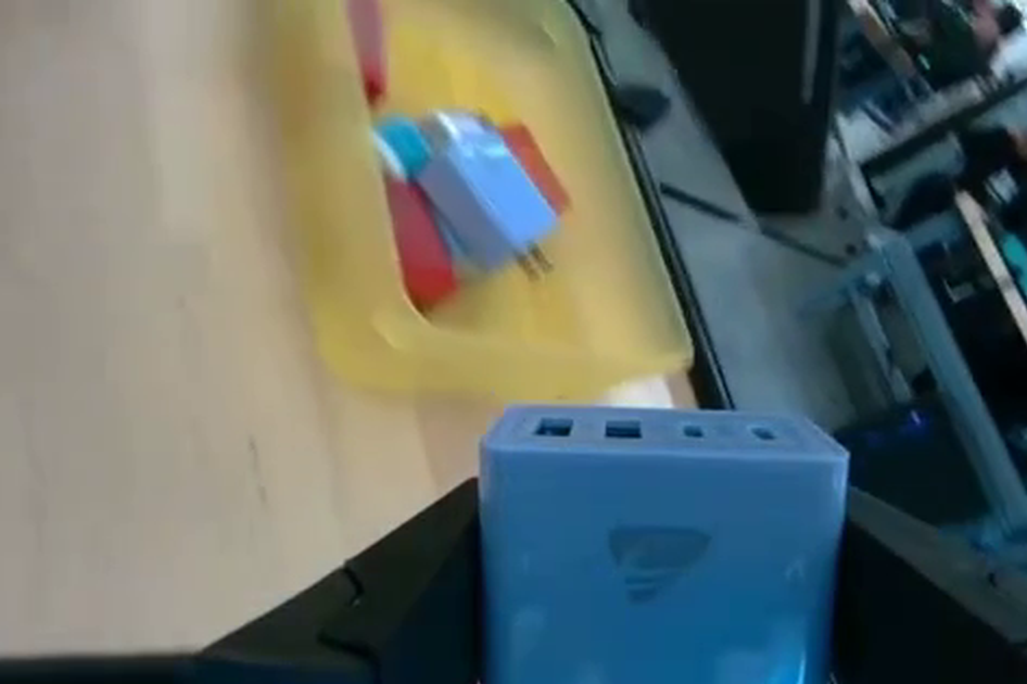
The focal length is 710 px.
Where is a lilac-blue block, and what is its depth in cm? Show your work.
Location: (661, 587)
Opposite edges: (485, 592), (834, 592)
Span in the image = 834 - 485 = 349 px
Physical span ≈ 4.3 cm
Depth = focal length · physical span / span in the image = 710 · 4.3 / 349 = 8.7 cm
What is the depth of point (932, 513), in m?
2.618
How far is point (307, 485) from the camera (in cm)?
26.1
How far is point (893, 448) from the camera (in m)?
2.717
